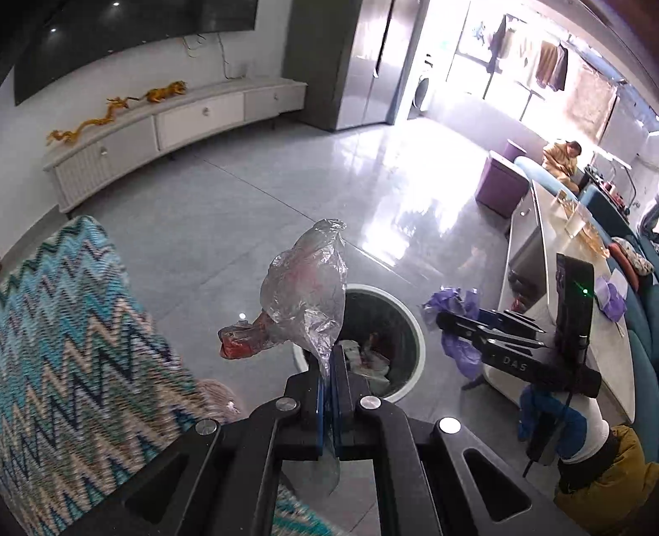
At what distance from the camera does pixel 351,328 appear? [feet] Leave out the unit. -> 2
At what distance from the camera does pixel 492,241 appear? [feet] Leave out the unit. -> 4
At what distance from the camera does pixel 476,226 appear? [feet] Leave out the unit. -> 4
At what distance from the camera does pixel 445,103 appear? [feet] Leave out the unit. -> 9
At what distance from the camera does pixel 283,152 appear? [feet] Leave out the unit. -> 5
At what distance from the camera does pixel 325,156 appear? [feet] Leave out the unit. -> 5
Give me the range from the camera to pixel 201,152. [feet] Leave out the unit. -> 4
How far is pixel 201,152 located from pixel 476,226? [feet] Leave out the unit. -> 6
